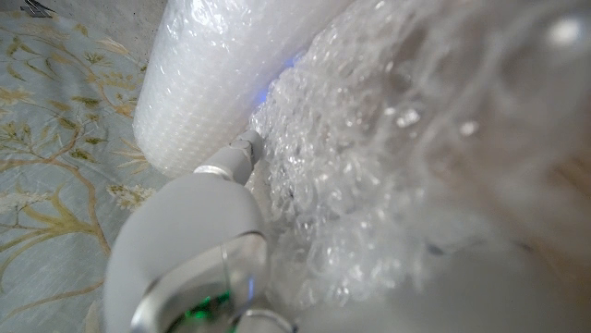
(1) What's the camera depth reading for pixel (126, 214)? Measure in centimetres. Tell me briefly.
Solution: From the lens, pixel (126, 214) is about 38.7 centimetres away.
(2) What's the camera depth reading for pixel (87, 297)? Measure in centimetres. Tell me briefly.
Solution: From the lens, pixel (87, 297) is about 28.9 centimetres away.
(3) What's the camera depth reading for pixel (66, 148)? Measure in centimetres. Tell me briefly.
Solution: From the lens, pixel (66, 148) is about 39.7 centimetres away.
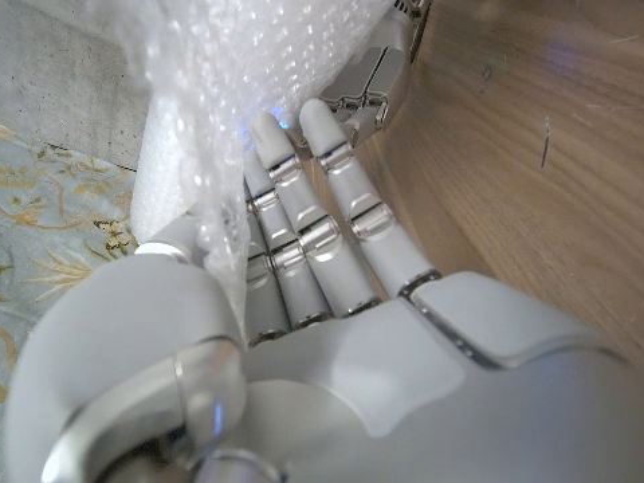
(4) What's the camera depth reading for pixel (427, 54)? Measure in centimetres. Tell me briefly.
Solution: From the lens, pixel (427, 54) is about 41.5 centimetres away.
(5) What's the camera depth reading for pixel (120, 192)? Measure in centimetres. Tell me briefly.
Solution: From the lens, pixel (120, 192) is about 62.5 centimetres away.
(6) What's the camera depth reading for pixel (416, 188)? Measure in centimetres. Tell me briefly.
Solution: From the lens, pixel (416, 188) is about 34.6 centimetres away.
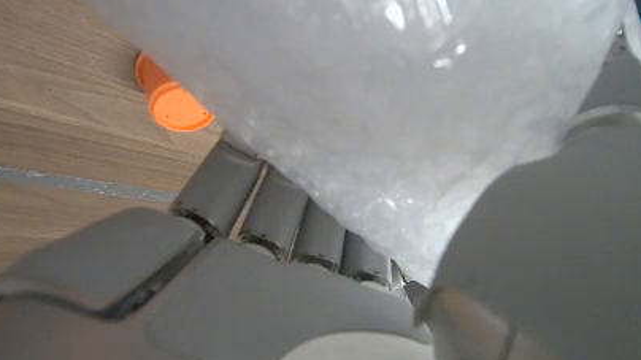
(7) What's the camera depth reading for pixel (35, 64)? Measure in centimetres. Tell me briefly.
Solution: From the lens, pixel (35, 64) is about 24.3 centimetres away.
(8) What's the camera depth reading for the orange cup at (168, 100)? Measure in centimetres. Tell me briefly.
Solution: From the lens, the orange cup at (168, 100) is about 25.2 centimetres away.
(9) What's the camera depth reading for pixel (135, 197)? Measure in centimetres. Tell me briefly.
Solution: From the lens, pixel (135, 197) is about 38.8 centimetres away.
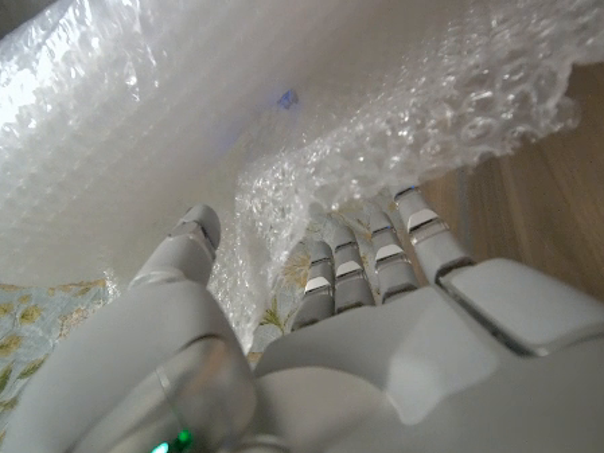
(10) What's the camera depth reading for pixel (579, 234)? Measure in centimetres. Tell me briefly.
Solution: From the lens, pixel (579, 234) is about 18.6 centimetres away.
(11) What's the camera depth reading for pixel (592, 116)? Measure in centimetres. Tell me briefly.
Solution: From the lens, pixel (592, 116) is about 20.5 centimetres away.
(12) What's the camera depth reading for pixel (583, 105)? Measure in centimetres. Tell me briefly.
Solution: From the lens, pixel (583, 105) is about 21.7 centimetres away.
